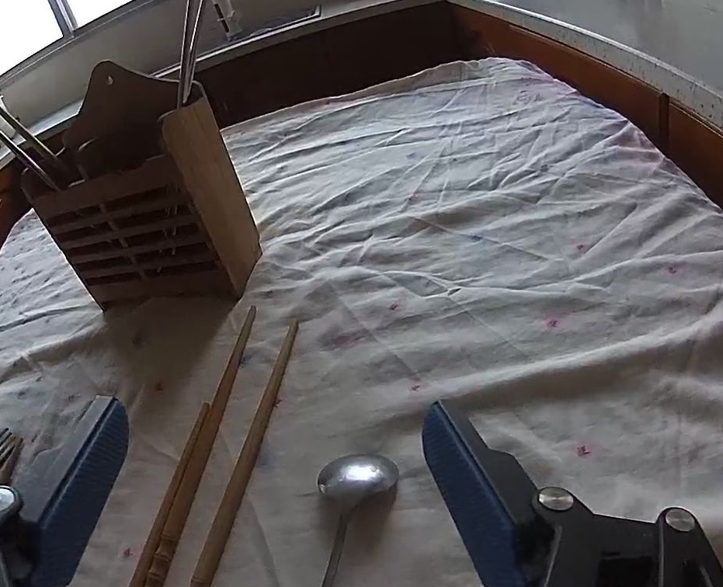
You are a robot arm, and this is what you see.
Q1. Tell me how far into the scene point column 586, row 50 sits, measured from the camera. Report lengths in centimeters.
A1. 49.7 centimeters.

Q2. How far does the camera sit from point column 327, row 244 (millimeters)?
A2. 357 millimeters.

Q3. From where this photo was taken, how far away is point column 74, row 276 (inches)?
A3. 16.8 inches.

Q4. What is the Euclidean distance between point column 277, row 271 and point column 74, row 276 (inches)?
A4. 9.6 inches.

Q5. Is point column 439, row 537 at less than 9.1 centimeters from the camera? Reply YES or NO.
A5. NO.

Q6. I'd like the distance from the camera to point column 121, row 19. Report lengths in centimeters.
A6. 151.3 centimeters.

